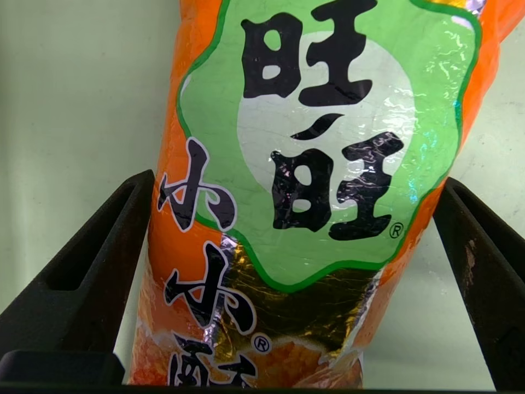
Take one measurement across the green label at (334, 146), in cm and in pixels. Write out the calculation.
Actual span: about 6.0 cm
Edge pixels: (201, 146), (458, 146)
Span in pixels = 458 - 201 = 257 px
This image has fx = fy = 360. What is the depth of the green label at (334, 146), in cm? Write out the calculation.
Depth = focal length * actual span / span in pixels = 360 * 6.0 / 257 = 8.4 cm
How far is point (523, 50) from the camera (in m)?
0.113
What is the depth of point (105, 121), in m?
0.130
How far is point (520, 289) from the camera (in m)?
0.072
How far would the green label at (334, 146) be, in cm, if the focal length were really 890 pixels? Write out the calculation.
Depth = focal length * actual span / span in pixels = 890 * 6.0 / 257 = 20.8 cm
